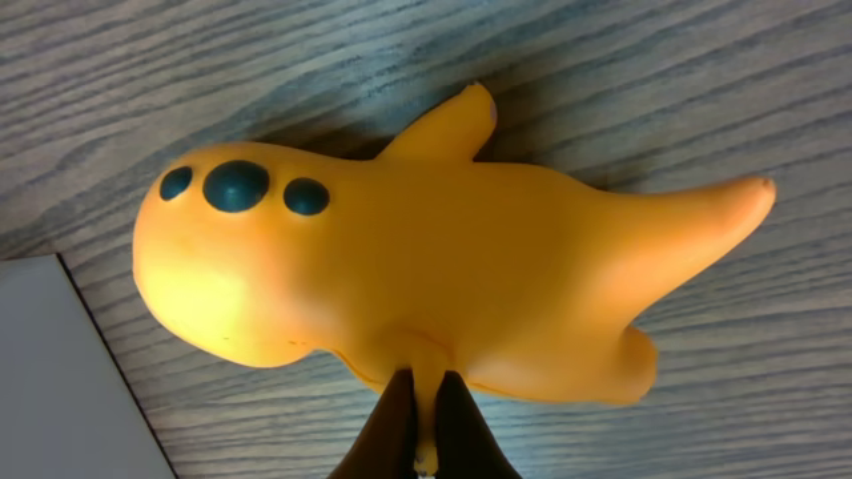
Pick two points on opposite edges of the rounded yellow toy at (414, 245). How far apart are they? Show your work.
Actual span ≈ 13.5 cm
Endpoints: (171, 166), (633, 317)
Span in the image = √((633 - 171)² + (317 - 166)²) = 486 px
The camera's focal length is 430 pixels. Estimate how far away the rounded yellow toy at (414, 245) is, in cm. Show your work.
Distance = focal length × actual span / span in the image = 430 × 13.5 / 486 = 11.9 cm
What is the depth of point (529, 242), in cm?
11.6
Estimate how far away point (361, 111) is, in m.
0.139
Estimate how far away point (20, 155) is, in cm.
15.5
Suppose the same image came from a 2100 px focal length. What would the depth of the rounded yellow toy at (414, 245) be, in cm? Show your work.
Distance = focal length × actual span / span in the image = 2100 × 13.5 / 486 = 58.3 cm
